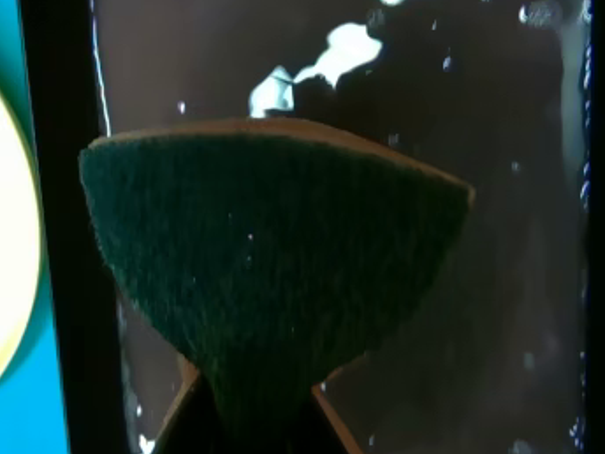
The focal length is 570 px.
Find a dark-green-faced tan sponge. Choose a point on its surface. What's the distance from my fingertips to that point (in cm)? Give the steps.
Where the fingertips would meet: pixel (246, 399), depth ≈ 9.5 cm
Dark-green-faced tan sponge: pixel (278, 227), depth ≈ 7.6 cm
Ahead = object depth − fingertip depth = 7.6 − 9.5 = -1.9 cm
Right of the fingertips ≈ 0.4 cm
Down from the fingertips ≈ -3.0 cm
Straight-line distance = √(ahead² + right² + down²) = √((-1.9)² + 0.4² + (-3.0)²) = 3.6 cm
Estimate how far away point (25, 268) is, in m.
0.221
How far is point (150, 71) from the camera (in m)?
0.210
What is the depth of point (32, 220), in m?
0.217
